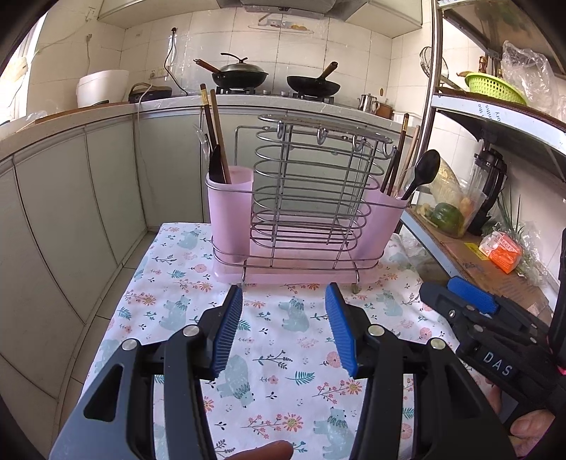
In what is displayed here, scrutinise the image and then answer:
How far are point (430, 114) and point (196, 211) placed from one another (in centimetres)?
112.7

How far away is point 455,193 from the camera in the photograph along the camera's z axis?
0.486m

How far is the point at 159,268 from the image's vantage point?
31.5 centimetres

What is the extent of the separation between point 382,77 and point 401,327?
1685 millimetres

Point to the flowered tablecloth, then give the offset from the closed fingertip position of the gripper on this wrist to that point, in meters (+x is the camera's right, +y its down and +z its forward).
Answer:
[283, 340], offset (0.000, 0.098, 0.120)

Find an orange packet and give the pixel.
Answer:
(502, 251)

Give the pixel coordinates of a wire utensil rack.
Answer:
(308, 198)

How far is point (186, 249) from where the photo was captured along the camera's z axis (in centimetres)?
36.5

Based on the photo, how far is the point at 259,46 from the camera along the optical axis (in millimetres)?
1057

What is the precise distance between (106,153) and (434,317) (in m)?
1.152

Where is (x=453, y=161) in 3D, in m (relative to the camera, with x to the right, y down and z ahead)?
(0.798, -0.337, 0.750)

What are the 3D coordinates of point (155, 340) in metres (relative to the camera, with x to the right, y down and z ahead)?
(-0.159, 0.132, 0.213)

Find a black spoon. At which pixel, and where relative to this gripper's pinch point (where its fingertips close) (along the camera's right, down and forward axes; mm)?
[423,173], offset (184, -113, 106)

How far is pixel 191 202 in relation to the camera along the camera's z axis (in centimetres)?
107.0

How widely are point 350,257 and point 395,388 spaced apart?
0.294 m

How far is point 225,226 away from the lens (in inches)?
10.45

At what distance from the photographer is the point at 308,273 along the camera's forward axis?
1.021ft

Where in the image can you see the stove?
(236, 91)

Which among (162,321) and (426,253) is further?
(426,253)

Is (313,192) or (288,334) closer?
(288,334)

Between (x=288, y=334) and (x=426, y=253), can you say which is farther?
(x=426, y=253)

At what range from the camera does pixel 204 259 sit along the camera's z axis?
35.5 centimetres
